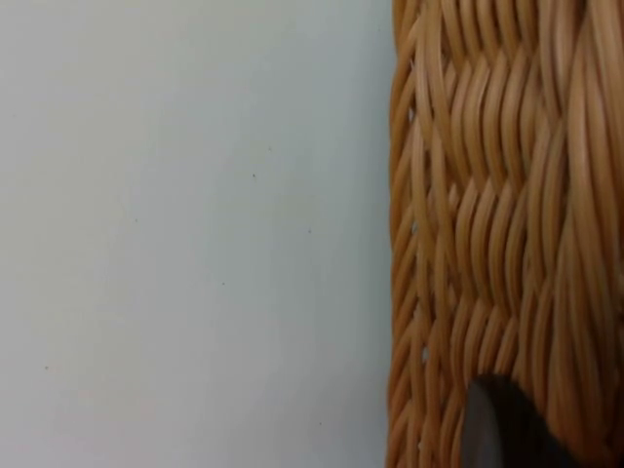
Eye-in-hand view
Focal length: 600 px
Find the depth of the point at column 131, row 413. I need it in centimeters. 23.1 cm
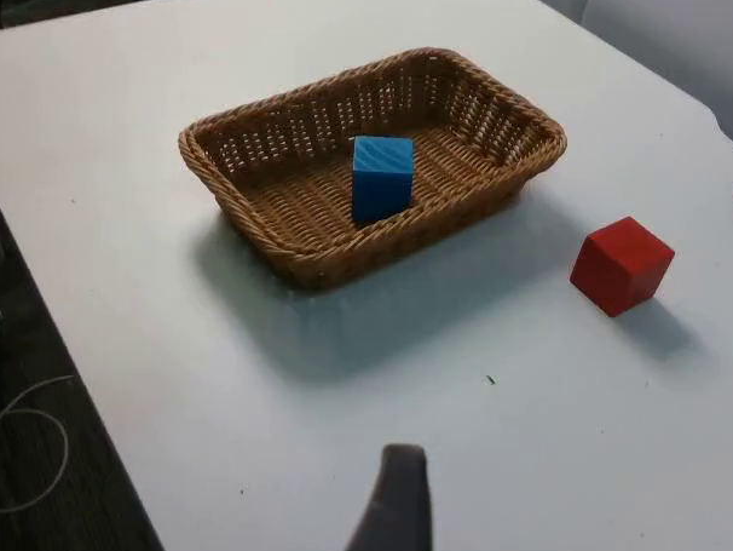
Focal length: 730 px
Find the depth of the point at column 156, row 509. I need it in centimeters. 44.5 cm
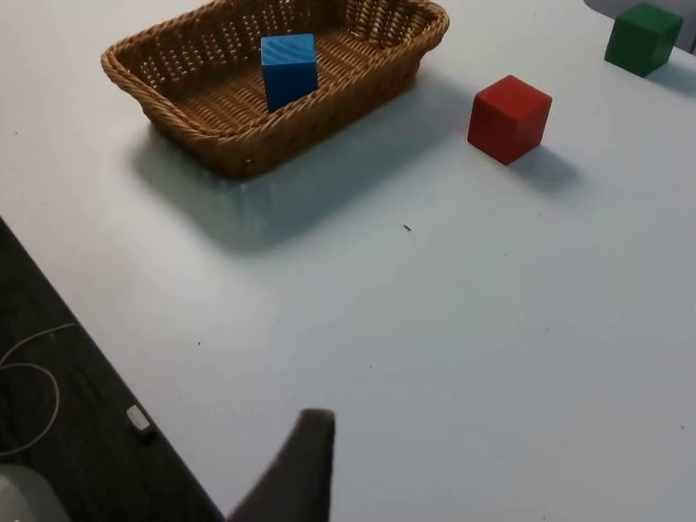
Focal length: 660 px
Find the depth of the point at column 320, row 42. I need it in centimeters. 73.0 cm
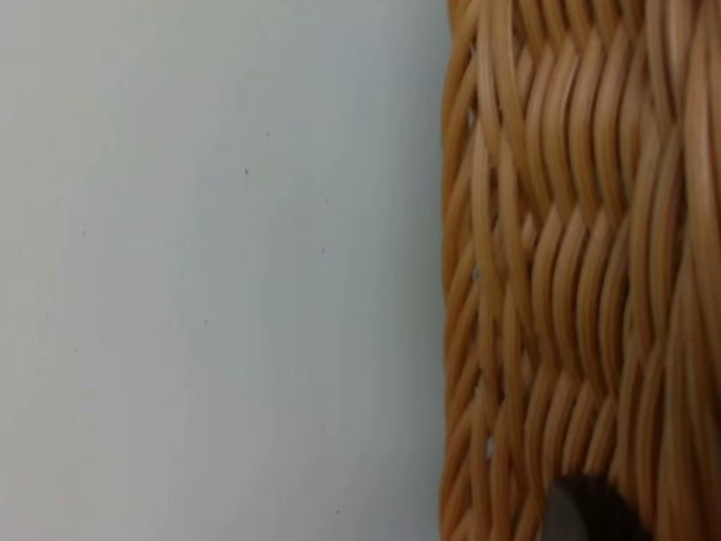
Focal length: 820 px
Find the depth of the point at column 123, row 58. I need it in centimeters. 22.6 cm
